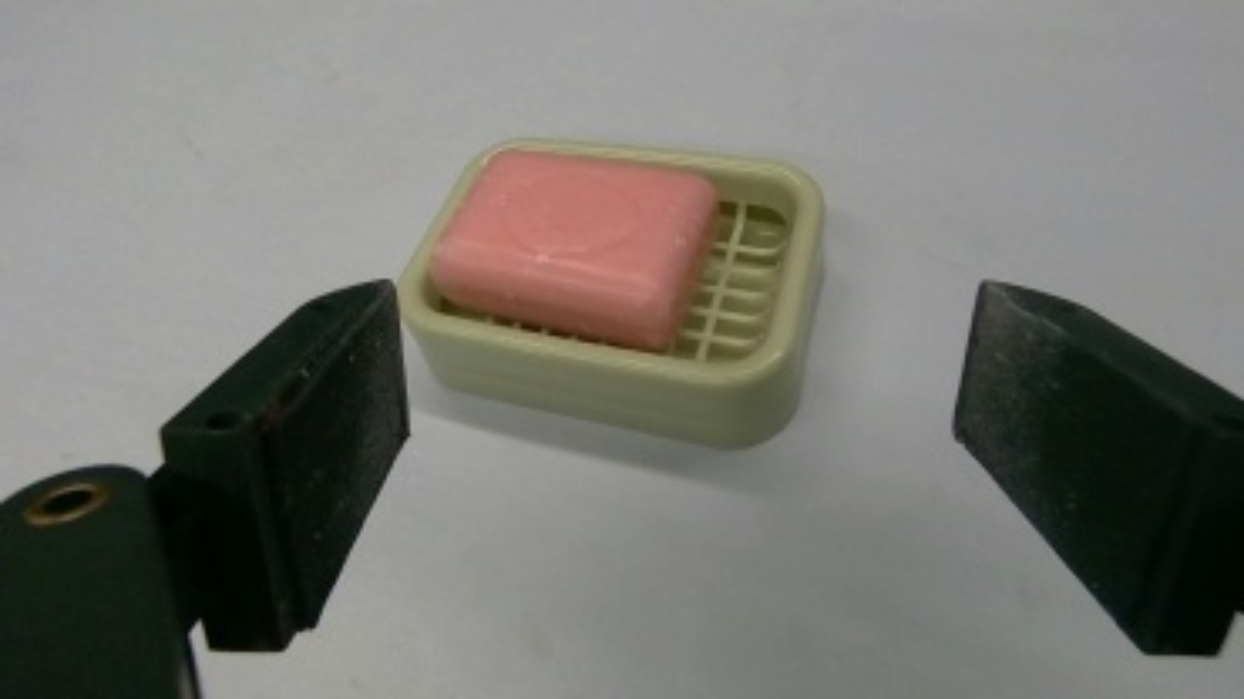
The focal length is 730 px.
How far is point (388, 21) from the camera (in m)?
0.385
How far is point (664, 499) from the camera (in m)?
0.204
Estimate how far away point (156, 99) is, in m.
0.377
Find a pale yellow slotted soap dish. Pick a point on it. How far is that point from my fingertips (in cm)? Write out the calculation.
Where the fingertips would meet: pixel (678, 338), depth ≈ 11.2 cm
Pale yellow slotted soap dish: pixel (768, 347), depth ≈ 19.1 cm
Forward = object depth - fingertip depth = 19.1 - 11.2 = 7.9 cm
Right of the fingertips ≈ 3.0 cm
Down from the fingertips ≈ 0.7 cm
Straight-line distance = sqrt(forward^2 + right^2 + down^2) = sqrt(7.9^2 + 3.0^2 + 0.7^2) = 8.5 cm
